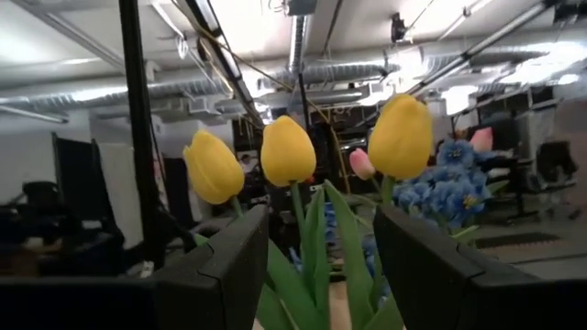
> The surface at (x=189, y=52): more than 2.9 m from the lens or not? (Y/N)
Y
